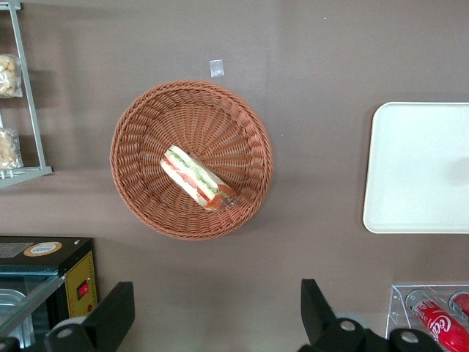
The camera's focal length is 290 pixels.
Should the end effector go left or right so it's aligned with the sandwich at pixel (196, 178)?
left
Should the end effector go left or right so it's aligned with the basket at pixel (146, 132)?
left
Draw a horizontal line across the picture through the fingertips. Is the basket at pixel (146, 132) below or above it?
above
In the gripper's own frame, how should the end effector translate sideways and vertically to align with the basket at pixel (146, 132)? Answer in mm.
left 158 mm, then up 79 mm
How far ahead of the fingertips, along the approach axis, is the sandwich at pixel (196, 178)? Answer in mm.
~317 mm
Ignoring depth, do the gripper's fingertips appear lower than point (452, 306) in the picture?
no
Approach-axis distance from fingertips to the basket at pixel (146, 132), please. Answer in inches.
~15.8 in
